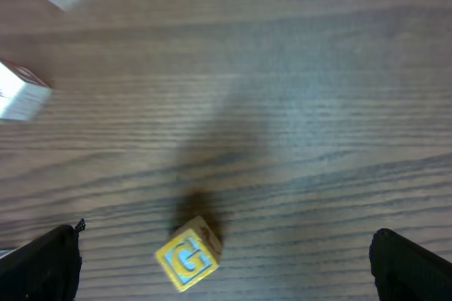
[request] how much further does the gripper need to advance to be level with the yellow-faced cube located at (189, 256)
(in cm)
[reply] 6 cm
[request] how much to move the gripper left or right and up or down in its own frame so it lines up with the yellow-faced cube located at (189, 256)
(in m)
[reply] 0.03 m to the left; 0.07 m down
